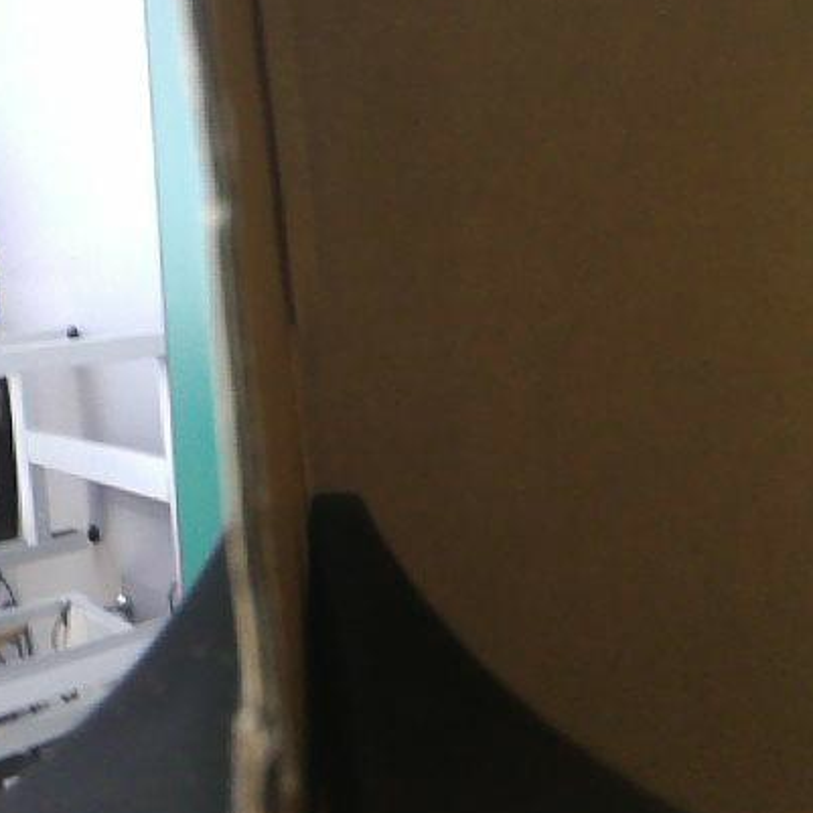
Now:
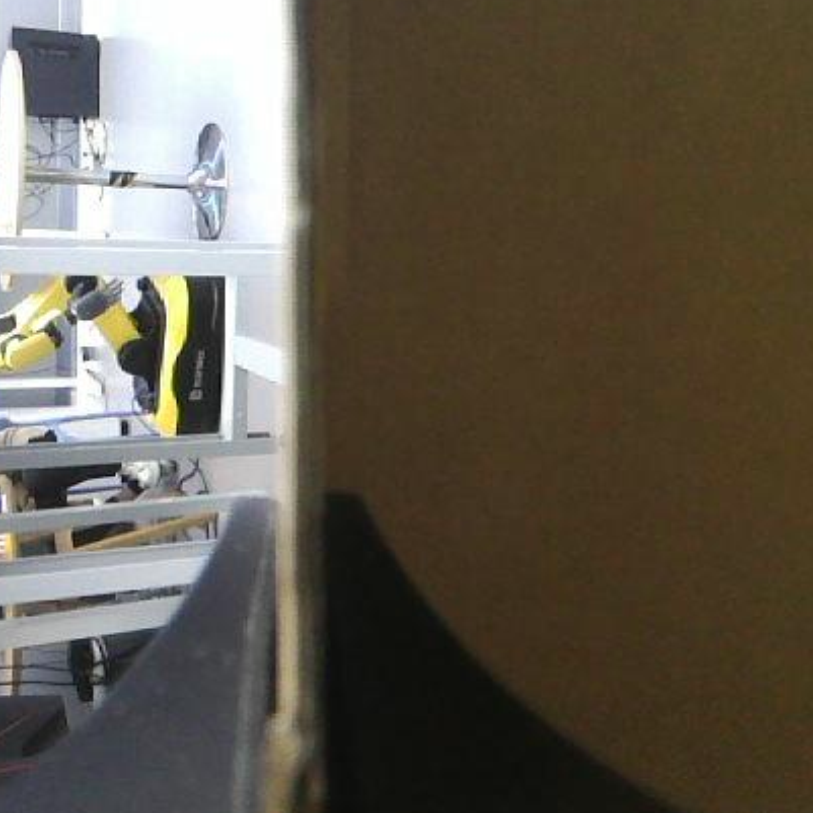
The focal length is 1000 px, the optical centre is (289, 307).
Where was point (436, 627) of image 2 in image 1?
on the gripper
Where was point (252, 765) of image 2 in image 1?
on the gripper
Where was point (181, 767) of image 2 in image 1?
on the gripper
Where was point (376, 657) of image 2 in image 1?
on the gripper
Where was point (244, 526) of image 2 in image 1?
on the gripper
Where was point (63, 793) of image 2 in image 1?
on the gripper
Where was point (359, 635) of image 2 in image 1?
on the gripper
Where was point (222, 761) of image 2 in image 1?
on the gripper
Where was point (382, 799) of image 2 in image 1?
on the gripper
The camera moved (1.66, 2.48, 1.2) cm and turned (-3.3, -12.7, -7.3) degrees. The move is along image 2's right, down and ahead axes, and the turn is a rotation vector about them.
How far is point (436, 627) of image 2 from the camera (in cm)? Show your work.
In image 1: it moves with the camera, so can't triangulate
Depth: about 8.6 cm
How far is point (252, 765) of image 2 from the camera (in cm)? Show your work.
In image 1: it moves with the camera, so can't triangulate
Depth: about 6.8 cm
